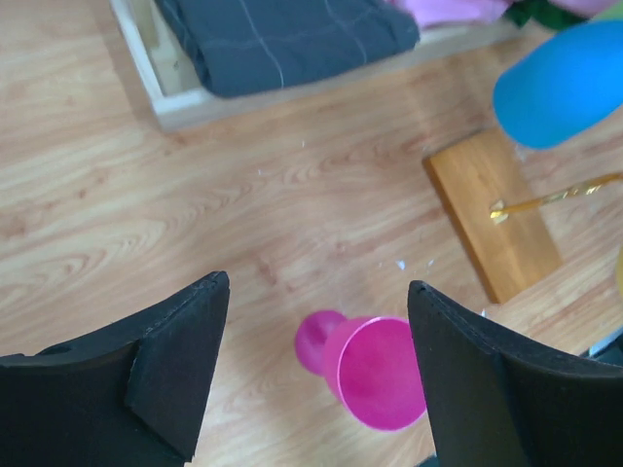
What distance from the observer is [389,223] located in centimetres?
48.0

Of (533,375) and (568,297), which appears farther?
(568,297)

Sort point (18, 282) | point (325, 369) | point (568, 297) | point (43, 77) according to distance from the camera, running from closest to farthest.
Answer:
point (325, 369) → point (18, 282) → point (43, 77) → point (568, 297)

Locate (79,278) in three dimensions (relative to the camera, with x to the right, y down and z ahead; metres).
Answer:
(-0.243, 0.043, 0.384)

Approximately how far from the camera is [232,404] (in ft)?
1.337

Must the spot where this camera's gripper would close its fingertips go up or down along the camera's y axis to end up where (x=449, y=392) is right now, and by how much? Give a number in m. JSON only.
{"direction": "down", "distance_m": 0.023}

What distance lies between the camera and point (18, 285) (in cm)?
37.0

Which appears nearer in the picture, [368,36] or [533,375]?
[533,375]

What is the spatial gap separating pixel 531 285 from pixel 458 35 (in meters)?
0.339

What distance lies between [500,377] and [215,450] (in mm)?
407

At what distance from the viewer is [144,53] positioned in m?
0.375

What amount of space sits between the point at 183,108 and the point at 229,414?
324 mm

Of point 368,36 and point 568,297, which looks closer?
point 368,36

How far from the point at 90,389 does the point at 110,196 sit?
391 mm

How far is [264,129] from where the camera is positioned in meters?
0.453

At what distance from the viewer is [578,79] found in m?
0.272

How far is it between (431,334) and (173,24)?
442 millimetres

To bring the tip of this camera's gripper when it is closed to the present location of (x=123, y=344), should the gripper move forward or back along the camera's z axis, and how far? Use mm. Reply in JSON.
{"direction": "back", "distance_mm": 72}

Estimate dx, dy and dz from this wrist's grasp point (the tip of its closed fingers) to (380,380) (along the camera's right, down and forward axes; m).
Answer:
(0.056, 0.109, 0.187)

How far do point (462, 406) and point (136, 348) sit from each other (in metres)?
0.076

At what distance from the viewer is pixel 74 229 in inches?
15.27

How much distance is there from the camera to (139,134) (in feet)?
1.363

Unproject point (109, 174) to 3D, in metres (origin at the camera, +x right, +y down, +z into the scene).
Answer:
(-0.222, -0.067, 0.403)

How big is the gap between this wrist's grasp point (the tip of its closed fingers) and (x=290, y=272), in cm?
29.4

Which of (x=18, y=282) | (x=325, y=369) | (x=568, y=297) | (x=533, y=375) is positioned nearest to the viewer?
(x=533, y=375)

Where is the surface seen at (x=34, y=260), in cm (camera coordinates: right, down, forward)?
(-28.3, 2.3, 37.6)

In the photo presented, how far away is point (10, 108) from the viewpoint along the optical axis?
0.386m
